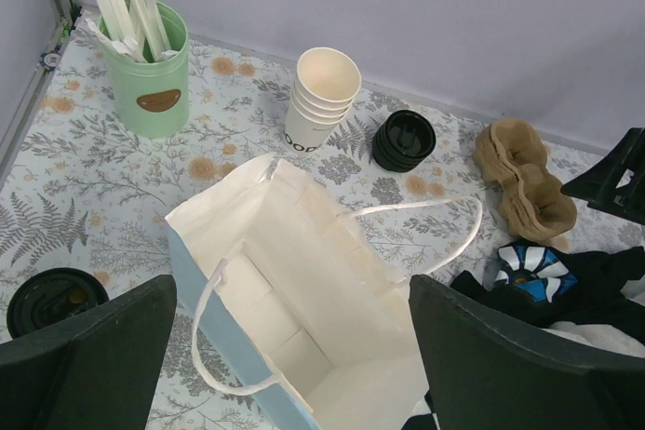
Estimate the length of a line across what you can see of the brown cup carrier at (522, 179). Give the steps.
Real span ≈ 21.5 cm
Edges: (495, 121), (550, 237)
Span in pixels = √((550 - 495)² + (237 - 121)²) = 128 px
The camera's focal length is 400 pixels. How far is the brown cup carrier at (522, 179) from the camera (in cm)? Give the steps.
Depth = focal length · real span / span in pixels = 400 · 21.5 / 128 = 67.2 cm
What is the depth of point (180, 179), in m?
0.591
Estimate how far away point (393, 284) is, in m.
0.332
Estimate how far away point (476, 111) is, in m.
0.798
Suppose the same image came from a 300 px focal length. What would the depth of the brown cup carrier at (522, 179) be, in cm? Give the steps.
Depth = focal length · real span / span in pixels = 300 · 21.5 / 128 = 50.4 cm
